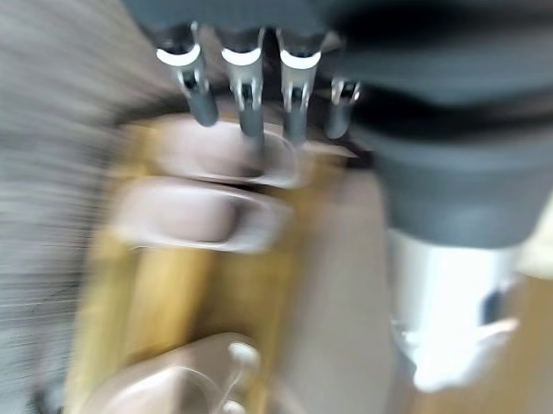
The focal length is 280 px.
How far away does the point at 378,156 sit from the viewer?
0.306 feet

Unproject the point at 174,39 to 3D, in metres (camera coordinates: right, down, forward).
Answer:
(-0.031, -0.052, 0.092)

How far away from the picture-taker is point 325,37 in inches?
3.13

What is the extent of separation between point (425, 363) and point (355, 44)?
137mm

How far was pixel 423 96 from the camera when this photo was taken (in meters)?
0.070

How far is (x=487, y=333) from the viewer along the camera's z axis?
111 millimetres

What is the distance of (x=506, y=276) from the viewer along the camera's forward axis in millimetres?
98

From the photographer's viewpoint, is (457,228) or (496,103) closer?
(496,103)

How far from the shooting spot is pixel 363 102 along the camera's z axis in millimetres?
86

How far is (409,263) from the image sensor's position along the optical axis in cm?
10.9

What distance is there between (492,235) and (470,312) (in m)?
0.038

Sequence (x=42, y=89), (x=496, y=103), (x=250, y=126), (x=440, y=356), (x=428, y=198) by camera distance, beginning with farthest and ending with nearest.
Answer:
1. (x=42, y=89)
2. (x=250, y=126)
3. (x=440, y=356)
4. (x=428, y=198)
5. (x=496, y=103)

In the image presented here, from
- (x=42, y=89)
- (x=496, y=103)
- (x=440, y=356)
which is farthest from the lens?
(x=42, y=89)

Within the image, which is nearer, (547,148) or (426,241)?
(547,148)

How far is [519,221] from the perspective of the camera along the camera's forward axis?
86 mm

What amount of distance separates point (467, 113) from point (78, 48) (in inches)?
29.08

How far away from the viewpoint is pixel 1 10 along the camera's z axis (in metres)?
0.489

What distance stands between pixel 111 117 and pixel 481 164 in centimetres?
73.2

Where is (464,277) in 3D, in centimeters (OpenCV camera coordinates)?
(6.8, 2.6, 10.1)

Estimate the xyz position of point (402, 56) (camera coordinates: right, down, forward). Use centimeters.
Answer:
(2.7, -3.2, 6.4)

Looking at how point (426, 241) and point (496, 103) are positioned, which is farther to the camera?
point (426, 241)

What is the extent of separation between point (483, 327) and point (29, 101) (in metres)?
0.719
